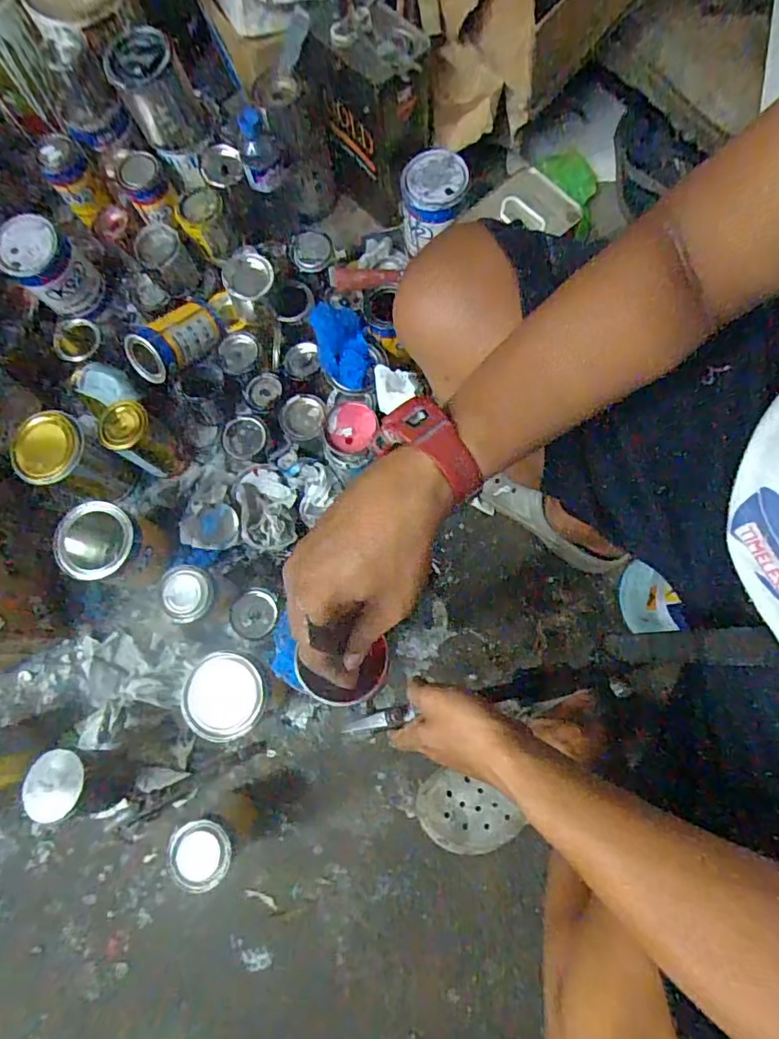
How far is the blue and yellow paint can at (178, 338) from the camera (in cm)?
78.1
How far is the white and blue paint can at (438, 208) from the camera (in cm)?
83.5
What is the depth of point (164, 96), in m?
0.71
